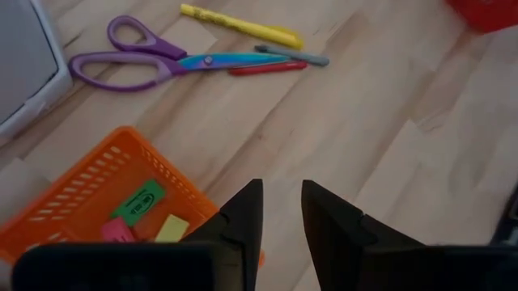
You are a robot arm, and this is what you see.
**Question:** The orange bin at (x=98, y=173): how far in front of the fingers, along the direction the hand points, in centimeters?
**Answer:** 9.3

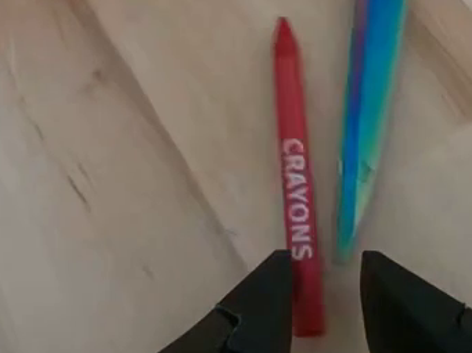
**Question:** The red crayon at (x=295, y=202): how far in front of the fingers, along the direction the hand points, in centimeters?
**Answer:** 1.3

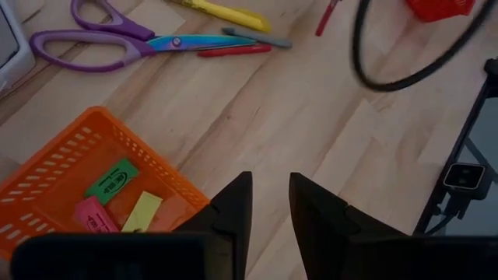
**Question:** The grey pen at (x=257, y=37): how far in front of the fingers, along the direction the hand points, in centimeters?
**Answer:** 21.9

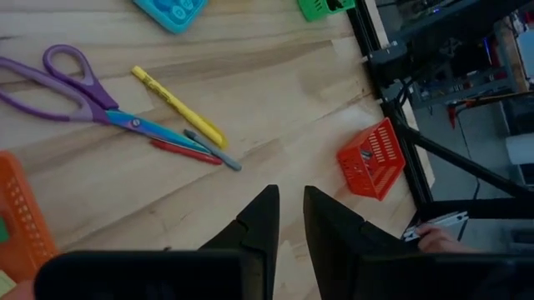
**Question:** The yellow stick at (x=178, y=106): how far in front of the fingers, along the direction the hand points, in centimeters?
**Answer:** 21.7

